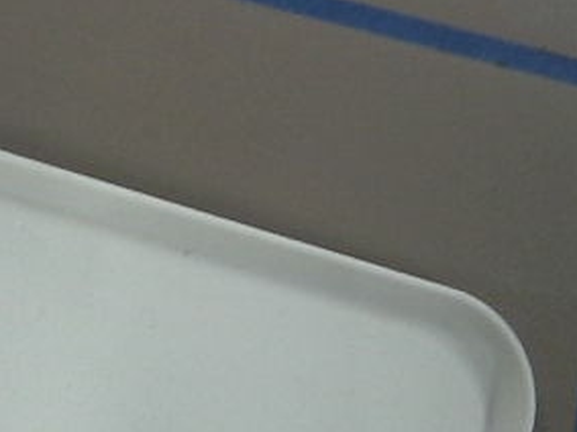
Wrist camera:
[INFO] pixel 323,353 z distance from camera: 29.7 centimeters
[INFO] pixel 416,84 depth estimate: 32.4 centimeters
[INFO] measured distance pixel 323,353 to pixel 31,143: 11.3 centimeters
[INFO] distance between pixel 496,131 and pixel 121,302: 13.9 centimeters
[INFO] camera range to pixel 80,396: 28.4 centimeters
